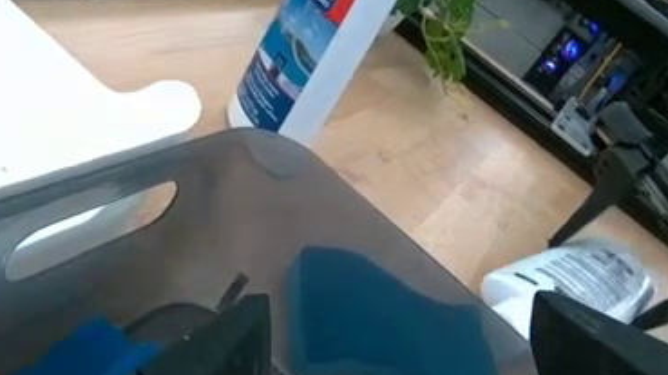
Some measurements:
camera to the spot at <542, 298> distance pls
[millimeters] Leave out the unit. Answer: 102
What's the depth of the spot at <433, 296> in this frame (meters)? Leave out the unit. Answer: 0.208
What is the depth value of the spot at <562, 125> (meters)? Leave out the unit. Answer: 0.629
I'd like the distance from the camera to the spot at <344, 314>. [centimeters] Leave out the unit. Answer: 22.1
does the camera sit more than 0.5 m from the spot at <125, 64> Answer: No.
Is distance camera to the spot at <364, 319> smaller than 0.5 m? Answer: Yes.
